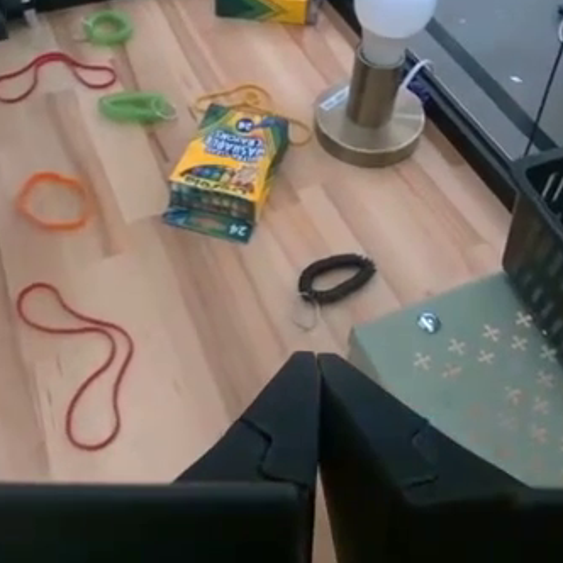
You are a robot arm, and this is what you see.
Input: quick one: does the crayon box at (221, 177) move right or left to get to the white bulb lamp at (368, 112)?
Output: right
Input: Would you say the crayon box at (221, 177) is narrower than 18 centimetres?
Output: yes
